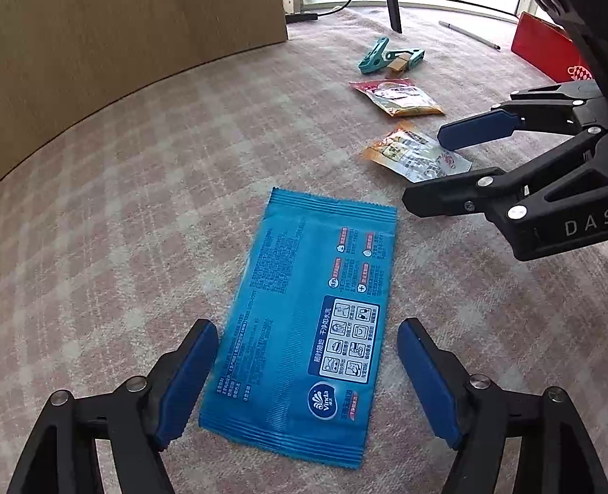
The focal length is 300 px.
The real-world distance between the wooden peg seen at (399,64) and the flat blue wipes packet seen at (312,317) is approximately 24.2cm.
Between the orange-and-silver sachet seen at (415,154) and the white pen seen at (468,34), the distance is 41.6cm.
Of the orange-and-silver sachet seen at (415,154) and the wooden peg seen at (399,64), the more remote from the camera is the wooden peg.
